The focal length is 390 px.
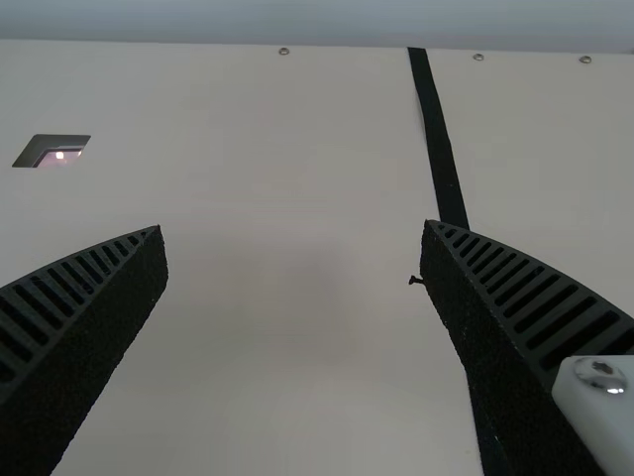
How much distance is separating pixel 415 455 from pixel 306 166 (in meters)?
0.26

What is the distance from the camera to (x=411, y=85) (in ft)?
1.51

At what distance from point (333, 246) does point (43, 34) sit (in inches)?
22.35

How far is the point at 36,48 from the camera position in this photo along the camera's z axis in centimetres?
51.6

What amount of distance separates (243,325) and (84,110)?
331mm

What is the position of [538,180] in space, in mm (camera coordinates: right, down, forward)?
(211, -54, 370)

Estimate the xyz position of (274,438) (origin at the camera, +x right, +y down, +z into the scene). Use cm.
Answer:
(-2.7, 12.4, 23.9)

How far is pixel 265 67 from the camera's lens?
48.4 centimetres

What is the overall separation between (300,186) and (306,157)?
41 mm

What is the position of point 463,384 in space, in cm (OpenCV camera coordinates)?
(9.8, 9.8, 26.0)

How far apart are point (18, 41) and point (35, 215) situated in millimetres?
347

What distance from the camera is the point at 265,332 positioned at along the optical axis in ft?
0.92

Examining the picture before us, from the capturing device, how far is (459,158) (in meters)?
0.39

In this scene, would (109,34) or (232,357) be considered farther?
(109,34)

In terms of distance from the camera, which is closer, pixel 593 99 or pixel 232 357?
pixel 232 357

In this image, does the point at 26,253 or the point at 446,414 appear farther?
the point at 26,253

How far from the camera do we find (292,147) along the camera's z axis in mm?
397

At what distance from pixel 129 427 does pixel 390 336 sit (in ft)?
0.59

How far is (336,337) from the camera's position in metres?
0.28

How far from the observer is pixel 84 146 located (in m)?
0.40

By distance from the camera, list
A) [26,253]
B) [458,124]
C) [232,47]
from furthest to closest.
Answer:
1. [232,47]
2. [458,124]
3. [26,253]

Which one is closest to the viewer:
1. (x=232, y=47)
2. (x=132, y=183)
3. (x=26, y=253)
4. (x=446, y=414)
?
(x=446, y=414)

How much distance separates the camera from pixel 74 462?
0.758 feet
